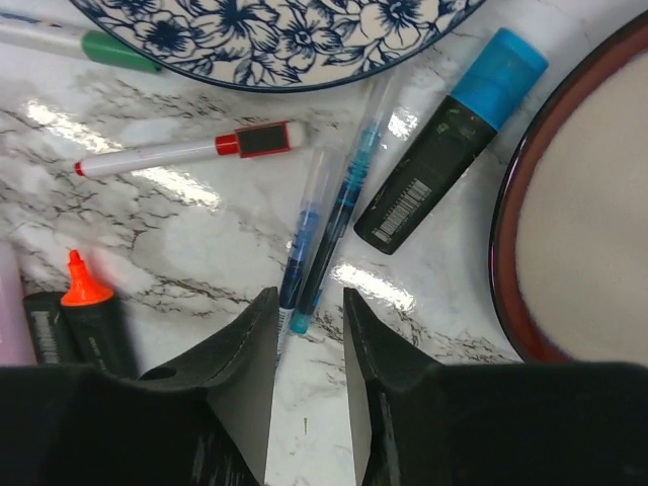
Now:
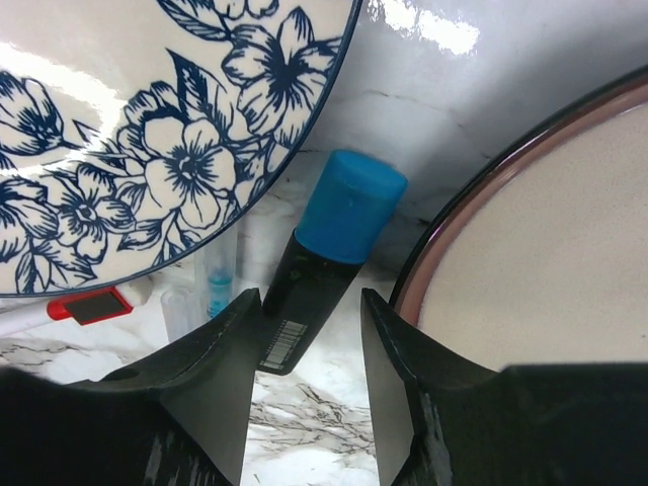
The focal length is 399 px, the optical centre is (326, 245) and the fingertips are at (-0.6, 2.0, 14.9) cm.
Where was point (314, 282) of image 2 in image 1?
[456, 138]
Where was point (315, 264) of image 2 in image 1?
[463, 119]
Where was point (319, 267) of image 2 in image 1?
[465, 122]
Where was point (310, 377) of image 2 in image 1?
[403, 280]
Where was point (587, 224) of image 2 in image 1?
out of view
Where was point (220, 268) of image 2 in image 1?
[377, 121]
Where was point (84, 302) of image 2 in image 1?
[254, 133]
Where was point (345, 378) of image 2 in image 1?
[436, 289]
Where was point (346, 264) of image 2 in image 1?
[488, 125]
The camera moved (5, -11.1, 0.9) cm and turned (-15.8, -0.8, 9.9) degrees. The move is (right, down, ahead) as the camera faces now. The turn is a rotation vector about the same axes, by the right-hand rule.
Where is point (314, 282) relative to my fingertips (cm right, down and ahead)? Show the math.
Same point in image 1: (456, 138)
Lens distortion: small
With the camera's turn undone = (456, 138) rotated by (15.8, 0.8, -9.9) degrees = (446, -19)
Shift in y = -19 - 282 = -301 px
Pixels from centre = -19 - 245 = -264 px
Depth = (focal length * move down - pixels from centre * move ahead) / shift = (399 * (-11.1) - (-264) * 0.9) / (-301) = (-4428.9 - (-237.6)) / (-301) = -4191.3 / (-301) = 13.9 cm
Right of the camera = (x - centre x) * depth / focal length = (314 - 326) * 13.9 / 399 = -0.4 cm
Down from the camera = (y - centre y) * depth / focal length = (282 - 245) * 13.9 / 399 = 1.3 cm
Offset = (right, down, depth) - fingertips = (-0.4, 1.3, 13.9) - (-0.6, 2.0, 14.9) = (0.2, -0.7, -1.0) cm
Between the fingers? maybe
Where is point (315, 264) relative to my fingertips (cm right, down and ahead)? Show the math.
Same point in image 1: (463, 119)
Lens distortion: small
With the camera's turn undone = (463, 119) rotated by (15.8, 0.8, -9.9) degrees = (453, -45)
Shift in y = -45 - 264 = -309 px
Pixels from centre = -45 - 245 = -290 px
Depth = (focal length * move down - pixels from centre * move ahead) / shift = (399 * (-11.1) - (-290) * 0.9) / (-309) = (-4428.9 - (-261)) / (-309) = -4167.9 / (-309) = 13.5 cm
Right of the camera = (x - centre x) * depth / focal length = (315 - 326) * 13.5 / 399 = -0.4 cm
Down from the camera = (y - centre y) * depth / focal length = (264 - 245) * 13.5 / 399 = 0.6 cm
Offset = (right, down, depth) - fingertips = (-0.4, 0.6, 13.5) - (-0.6, 2.0, 14.9) = (0.2, -1.4, -1.4) cm
Between the fingers? no
